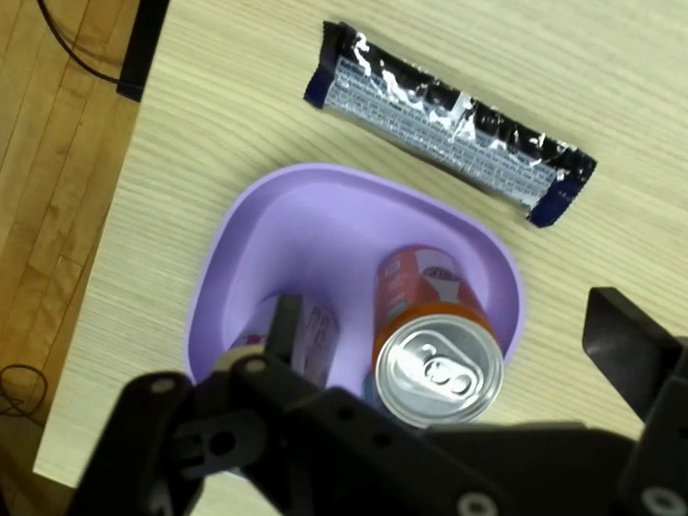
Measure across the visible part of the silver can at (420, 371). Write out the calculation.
True size ~ 5.5 cm
Edges: (374, 377), (502, 361)
Size in the image = sqrt((502 - 374)**2 + (377 - 361)**2) = 129 px
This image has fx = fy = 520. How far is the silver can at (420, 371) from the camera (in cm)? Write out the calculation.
Depth = focal length * true size / size in the image = 520 * 5.5 / 129 = 22.2 cm
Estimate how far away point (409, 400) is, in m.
0.23
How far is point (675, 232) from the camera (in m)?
0.30
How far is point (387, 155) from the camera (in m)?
0.30
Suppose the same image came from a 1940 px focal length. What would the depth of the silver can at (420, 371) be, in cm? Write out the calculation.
Depth = focal length * true size / size in the image = 1940 * 5.5 / 129 = 82.7 cm
